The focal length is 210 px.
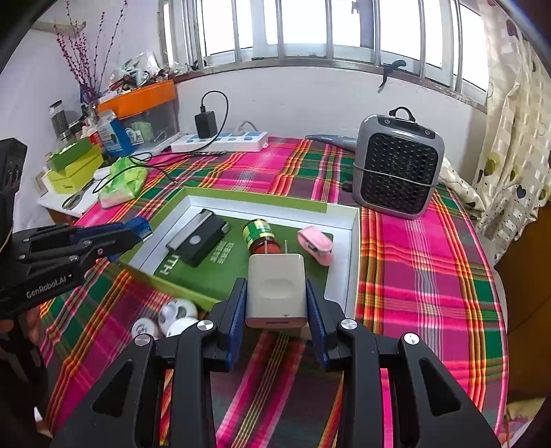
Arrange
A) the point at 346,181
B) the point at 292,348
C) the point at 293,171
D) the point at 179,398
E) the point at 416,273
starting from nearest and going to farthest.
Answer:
the point at 179,398, the point at 292,348, the point at 416,273, the point at 346,181, the point at 293,171

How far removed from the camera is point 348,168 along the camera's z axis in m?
0.376

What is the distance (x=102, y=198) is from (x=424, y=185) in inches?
20.74

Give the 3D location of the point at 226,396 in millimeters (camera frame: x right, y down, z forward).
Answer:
(-38, 130, 127)

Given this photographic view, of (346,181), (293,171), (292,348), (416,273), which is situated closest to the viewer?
(292,348)

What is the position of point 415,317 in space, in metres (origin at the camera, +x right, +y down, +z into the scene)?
(0.137, 0.084, 0.160)

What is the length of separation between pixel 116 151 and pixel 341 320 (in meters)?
0.791

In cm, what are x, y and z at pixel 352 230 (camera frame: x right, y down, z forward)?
(9.4, -0.1, 24.0)

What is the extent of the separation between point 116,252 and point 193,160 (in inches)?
14.34

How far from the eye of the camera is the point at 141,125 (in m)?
0.518

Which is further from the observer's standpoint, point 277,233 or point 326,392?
point 277,233

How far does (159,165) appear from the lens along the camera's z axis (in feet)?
1.456

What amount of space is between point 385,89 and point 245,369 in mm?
672

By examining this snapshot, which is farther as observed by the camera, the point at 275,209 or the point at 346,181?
the point at 346,181

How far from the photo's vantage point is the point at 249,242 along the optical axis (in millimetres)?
211

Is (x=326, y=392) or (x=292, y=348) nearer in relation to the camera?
(x=326, y=392)

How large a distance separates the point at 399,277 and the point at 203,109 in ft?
1.734

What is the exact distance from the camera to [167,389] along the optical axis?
126 mm

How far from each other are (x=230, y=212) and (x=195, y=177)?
14.4cm

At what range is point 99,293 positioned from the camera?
0.193m

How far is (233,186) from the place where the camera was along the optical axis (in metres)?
0.338

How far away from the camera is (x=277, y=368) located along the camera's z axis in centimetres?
14.4

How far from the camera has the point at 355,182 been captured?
26.9 centimetres
